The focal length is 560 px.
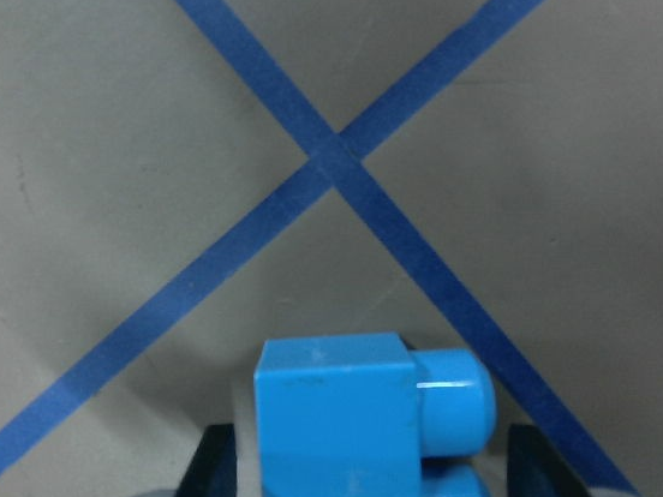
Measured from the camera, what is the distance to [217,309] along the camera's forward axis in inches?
6.20

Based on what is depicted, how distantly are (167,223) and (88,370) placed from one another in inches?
1.88

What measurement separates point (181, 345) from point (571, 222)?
0.12m

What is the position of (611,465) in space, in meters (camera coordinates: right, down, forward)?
(0.083, 0.064, 0.164)

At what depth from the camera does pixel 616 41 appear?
15.3 centimetres

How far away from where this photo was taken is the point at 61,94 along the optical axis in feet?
0.50

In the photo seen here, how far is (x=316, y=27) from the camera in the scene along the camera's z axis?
151 mm

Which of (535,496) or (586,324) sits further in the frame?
(586,324)

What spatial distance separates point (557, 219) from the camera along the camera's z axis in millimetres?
157

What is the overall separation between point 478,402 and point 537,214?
0.06 metres

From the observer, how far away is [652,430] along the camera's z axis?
0.535 feet

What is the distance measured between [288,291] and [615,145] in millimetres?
100

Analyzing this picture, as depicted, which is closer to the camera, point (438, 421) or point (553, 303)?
point (438, 421)

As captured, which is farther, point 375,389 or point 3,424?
point 3,424

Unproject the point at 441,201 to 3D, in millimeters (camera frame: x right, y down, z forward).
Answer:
(31, -13, 156)

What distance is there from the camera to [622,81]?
0.505 feet

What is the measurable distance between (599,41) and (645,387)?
100 mm

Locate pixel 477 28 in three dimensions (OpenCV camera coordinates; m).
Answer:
(0.040, -0.060, 0.152)

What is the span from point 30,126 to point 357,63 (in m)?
0.09

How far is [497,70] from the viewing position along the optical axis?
153mm

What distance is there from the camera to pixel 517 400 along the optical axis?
0.531ft
